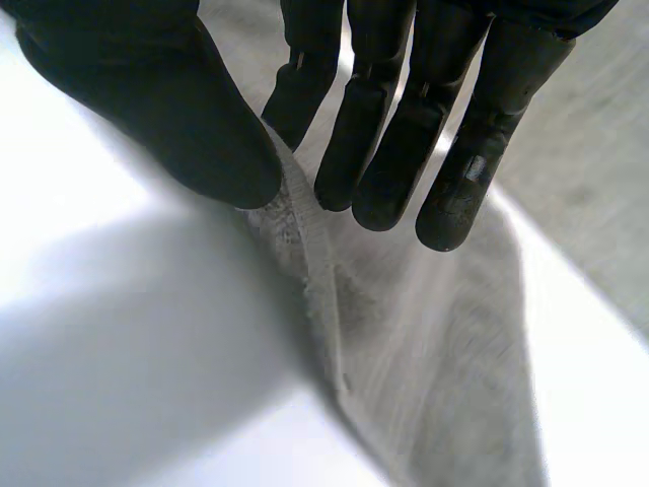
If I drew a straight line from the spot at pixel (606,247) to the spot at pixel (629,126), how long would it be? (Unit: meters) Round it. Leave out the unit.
0.16

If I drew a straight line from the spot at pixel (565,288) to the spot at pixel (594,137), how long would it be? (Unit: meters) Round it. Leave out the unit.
0.22

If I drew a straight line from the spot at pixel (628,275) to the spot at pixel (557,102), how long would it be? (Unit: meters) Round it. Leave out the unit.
0.25

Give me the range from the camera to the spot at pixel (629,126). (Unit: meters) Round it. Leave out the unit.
0.51

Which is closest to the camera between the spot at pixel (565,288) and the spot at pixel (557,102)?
spot at pixel (565,288)

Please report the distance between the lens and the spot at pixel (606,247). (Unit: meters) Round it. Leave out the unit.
0.54

